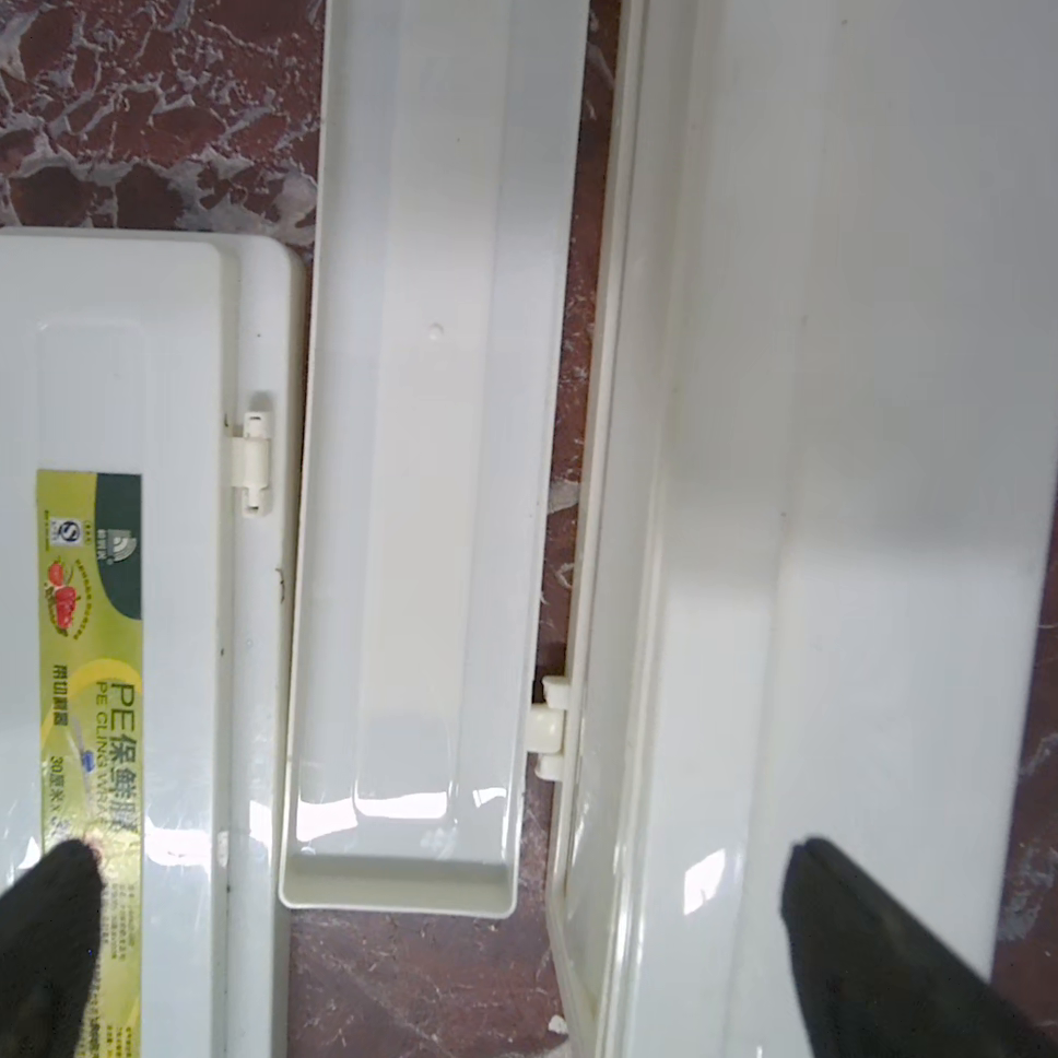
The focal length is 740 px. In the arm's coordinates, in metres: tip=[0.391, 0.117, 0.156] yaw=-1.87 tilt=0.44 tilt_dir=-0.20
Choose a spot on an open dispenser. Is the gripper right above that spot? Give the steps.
Open dispenser: pixel (824, 380)
Where the gripper would land: (461, 614)
Error right in the picture ≈ 0.068 m
Error up in the picture ≈ 0.064 m
Picture right, in the arm's axes = (cos(yaw), sin(yaw)) = (cos(-1.87), sin(-1.87)) = (-0.295, -0.956)
Picture up, in the arm's axes = (-sin(yaw), cos(yaw)) = (0.956, -0.295)
Move = error right × picture right + error up × picture up = 0.068 × (-0.295, -0.956) + 0.064 × (0.956, -0.295) = (0.041, -0.084) m
Goal = tip + move = (0.391, 0.117) + (0.041, -0.084) = (0.432, 0.033) m
Distance to move = √(0.041² + (-0.084)²) = 0.093 m
Lined up (within 0.02 m)? 0.093 ≥ 0.02, so no
